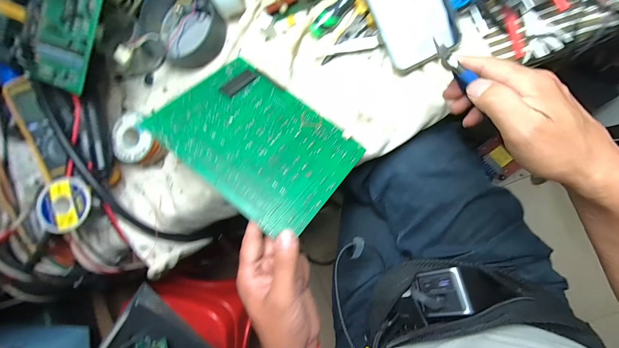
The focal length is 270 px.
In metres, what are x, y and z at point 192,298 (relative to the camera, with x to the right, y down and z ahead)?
(-0.276, 0.294, 0.627)

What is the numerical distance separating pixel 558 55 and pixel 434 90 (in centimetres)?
15.5

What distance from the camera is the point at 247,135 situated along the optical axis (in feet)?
1.036

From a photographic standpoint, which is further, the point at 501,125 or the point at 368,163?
the point at 368,163

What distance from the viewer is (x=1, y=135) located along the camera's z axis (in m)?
0.401

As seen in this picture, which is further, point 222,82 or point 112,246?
point 112,246

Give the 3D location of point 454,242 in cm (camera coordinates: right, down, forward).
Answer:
(20.6, 9.7, 37.8)

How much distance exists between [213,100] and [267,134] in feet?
0.261

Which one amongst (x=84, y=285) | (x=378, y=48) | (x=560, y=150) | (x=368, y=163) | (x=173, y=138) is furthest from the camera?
(x=84, y=285)

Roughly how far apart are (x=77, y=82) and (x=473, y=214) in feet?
1.694

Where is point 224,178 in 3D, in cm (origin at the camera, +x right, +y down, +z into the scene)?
(-9.2, 0.4, 28.9)

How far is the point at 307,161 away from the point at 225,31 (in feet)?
0.772

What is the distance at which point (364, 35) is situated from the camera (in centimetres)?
33.6

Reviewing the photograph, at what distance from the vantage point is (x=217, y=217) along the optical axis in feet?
1.352

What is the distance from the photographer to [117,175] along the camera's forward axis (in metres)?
0.382

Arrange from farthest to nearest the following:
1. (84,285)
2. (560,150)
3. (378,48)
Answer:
(84,285), (378,48), (560,150)

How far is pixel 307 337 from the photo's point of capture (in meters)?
0.262

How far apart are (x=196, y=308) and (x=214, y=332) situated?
9.4 centimetres

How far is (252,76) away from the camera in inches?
13.85

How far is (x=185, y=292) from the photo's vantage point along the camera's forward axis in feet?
2.017

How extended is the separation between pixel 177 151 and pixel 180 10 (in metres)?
0.235

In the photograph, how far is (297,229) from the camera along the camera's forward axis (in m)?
0.274

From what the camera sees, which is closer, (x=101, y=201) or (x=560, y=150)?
(x=560, y=150)
